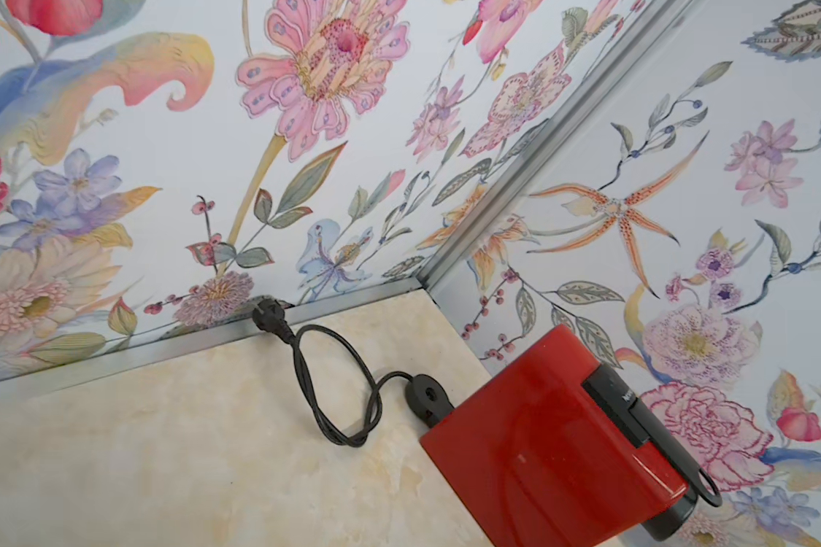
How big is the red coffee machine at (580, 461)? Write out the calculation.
Physical size ≈ 21.2 cm
Opposite edges: (488, 536), (647, 407)
Apparent size = sqrt((647 - 488)^2 + (536 - 407)^2) = 205 px
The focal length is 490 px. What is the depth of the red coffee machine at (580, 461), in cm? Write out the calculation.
Depth = focal length * physical size / apparent size = 490 * 21.2 / 205 = 50.7 cm
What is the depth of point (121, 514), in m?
0.363
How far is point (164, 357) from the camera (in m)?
0.482
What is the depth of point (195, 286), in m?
0.464
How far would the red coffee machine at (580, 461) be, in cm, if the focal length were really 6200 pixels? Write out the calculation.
Depth = focal length * physical size / apparent size = 6200 * 21.2 / 205 = 641.2 cm
